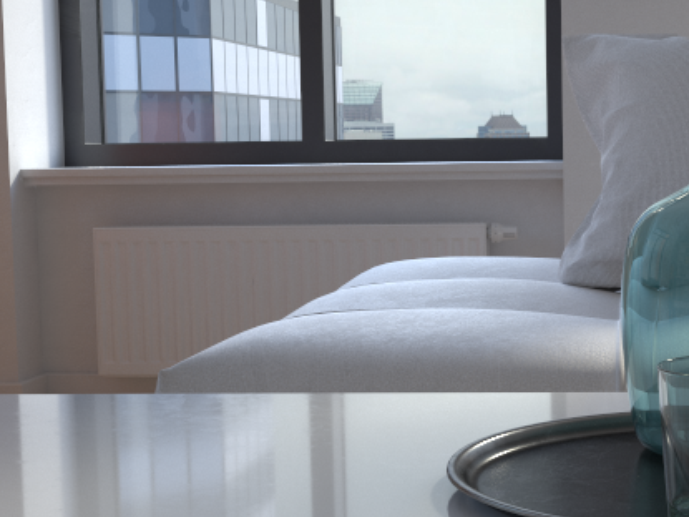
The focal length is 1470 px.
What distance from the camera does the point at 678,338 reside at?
33.8 inches

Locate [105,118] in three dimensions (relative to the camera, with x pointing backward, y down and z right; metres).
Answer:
(-4.01, -0.37, -0.63)

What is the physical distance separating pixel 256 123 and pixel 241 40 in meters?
0.22

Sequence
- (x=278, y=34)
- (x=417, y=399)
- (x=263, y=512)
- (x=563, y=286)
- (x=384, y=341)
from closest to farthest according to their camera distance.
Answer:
(x=263, y=512), (x=417, y=399), (x=384, y=341), (x=563, y=286), (x=278, y=34)

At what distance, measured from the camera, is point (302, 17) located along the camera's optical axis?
3.76 metres

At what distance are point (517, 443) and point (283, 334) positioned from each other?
0.78 metres

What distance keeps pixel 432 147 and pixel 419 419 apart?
2.70m

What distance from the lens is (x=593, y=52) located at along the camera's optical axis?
2393 millimetres

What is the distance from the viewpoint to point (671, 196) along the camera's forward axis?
2.94ft

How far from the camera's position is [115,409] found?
1.15 m

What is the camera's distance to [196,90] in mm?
3961

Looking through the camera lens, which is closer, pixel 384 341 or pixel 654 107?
pixel 384 341

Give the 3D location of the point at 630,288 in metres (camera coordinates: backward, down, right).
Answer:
(-0.89, 0.02, 0.18)

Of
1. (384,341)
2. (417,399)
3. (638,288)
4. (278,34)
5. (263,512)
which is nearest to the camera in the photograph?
(263,512)

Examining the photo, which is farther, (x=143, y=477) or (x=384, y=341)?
(x=384, y=341)

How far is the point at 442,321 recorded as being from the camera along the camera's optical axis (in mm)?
1740

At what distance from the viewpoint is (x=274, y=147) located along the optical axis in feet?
12.5

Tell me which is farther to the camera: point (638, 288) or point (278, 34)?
point (278, 34)

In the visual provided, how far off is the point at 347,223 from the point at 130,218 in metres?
0.54

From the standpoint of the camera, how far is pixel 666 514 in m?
0.76

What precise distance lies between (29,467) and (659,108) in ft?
4.74

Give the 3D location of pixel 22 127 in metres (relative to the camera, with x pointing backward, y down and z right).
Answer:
(-3.66, -0.31, -0.76)

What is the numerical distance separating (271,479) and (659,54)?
1535 mm
